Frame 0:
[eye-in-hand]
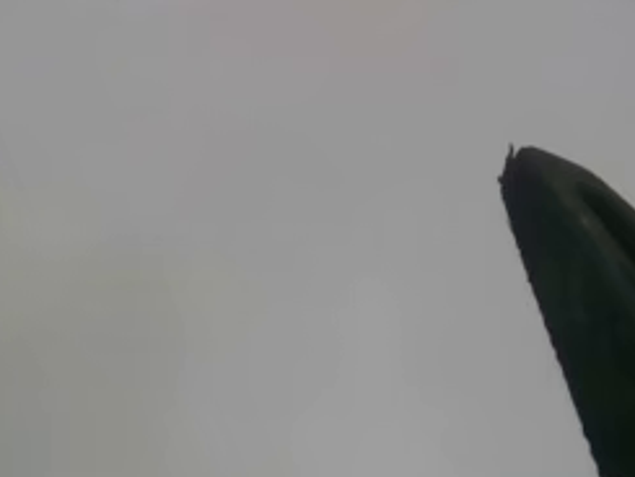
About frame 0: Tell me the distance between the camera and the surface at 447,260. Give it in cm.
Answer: 32.0 centimetres
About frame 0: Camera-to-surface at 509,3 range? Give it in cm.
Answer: 46.8 centimetres
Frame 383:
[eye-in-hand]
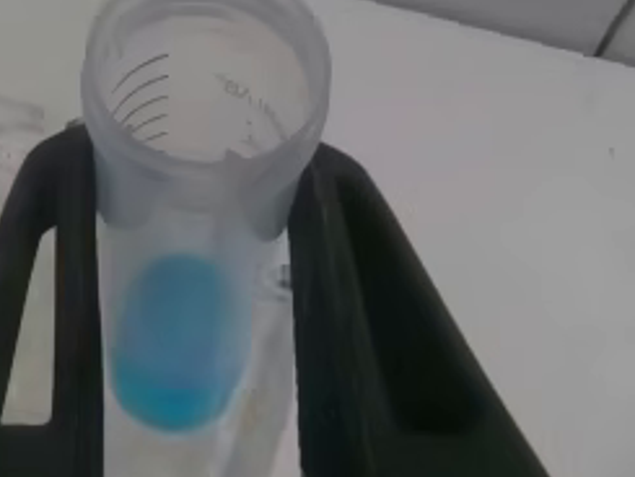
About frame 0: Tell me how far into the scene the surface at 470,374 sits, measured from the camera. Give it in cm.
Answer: 28.5 centimetres
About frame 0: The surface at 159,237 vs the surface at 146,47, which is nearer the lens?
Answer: the surface at 159,237
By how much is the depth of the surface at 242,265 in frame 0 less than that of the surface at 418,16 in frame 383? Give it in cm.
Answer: 12.5 centimetres
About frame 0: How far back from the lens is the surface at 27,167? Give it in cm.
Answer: 31.5 centimetres
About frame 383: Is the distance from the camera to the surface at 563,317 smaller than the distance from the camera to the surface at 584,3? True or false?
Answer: true
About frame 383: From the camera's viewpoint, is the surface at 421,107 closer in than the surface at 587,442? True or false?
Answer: false
